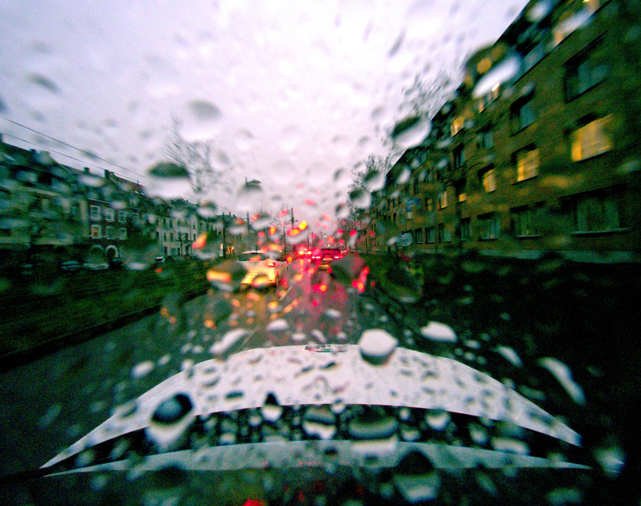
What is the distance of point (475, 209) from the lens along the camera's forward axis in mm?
21280

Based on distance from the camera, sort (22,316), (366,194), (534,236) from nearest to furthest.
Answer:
(22,316), (534,236), (366,194)

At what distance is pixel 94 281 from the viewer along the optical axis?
1602cm

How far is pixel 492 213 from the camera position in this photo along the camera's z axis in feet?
62.3

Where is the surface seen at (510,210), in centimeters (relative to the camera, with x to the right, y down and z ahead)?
(1281, -285, 1723)

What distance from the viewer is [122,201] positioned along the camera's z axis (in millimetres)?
48843

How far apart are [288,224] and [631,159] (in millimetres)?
33137

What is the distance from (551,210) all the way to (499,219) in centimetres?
478

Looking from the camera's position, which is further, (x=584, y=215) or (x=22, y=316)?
(x=584, y=215)

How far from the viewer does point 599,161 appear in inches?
453

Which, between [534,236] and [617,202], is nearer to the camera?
[617,202]

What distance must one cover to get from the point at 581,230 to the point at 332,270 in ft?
41.6

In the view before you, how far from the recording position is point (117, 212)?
4713cm

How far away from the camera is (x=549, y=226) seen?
14.3 m

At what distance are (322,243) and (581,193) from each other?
1283 cm

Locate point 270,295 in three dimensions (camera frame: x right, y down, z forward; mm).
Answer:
(-1740, 1472, 9106)

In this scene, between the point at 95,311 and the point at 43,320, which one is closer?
the point at 43,320

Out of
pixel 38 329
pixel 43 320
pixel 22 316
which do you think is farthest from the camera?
pixel 22 316

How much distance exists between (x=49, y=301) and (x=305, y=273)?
31.4ft

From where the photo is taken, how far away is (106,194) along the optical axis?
150ft

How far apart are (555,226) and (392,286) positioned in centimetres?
1186

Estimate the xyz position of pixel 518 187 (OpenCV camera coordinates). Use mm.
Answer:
(12721, -4159, 16408)

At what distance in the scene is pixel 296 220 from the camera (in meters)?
44.0
